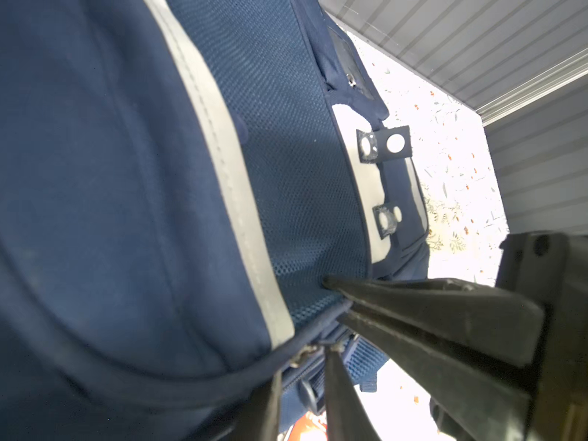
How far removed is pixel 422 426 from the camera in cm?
31.3

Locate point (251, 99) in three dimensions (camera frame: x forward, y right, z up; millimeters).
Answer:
(116, -19, 53)

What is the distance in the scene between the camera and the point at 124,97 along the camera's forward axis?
2.64 inches

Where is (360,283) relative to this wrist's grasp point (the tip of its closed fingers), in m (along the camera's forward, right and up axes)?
(0.016, 0.028, 0.024)

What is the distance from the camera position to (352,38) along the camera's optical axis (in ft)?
1.437

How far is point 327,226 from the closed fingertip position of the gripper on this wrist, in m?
0.063

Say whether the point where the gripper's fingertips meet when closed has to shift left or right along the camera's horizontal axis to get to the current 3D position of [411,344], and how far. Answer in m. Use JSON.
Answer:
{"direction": "right", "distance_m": 0.044}

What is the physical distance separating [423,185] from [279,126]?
0.404m

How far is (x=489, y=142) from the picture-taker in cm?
68.1

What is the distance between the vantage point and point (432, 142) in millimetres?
499

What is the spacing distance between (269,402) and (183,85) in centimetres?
8.3

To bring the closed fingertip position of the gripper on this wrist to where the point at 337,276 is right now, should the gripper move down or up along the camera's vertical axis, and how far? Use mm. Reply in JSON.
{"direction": "up", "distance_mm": 26}

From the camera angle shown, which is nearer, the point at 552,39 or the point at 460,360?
the point at 460,360

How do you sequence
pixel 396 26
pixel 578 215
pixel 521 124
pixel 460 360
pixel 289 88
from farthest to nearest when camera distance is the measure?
pixel 521 124 > pixel 578 215 > pixel 396 26 > pixel 289 88 > pixel 460 360

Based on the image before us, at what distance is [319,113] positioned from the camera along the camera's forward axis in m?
0.153

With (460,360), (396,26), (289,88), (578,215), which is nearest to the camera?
(460,360)

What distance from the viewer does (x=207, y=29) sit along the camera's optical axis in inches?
4.29

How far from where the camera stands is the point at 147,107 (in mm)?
67

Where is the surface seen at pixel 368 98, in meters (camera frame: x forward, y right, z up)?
(0.216, 0.066, 0.101)

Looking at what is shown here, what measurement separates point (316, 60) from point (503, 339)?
7.12 inches

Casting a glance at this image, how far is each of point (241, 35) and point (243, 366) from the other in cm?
13.8

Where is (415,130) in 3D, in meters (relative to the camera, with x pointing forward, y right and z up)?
(0.477, 0.239, 0.166)

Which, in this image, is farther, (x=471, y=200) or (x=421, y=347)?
(x=471, y=200)

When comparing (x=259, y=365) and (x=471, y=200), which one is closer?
(x=259, y=365)

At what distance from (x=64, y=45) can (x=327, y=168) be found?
112 mm

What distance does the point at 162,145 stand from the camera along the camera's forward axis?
0.218ft
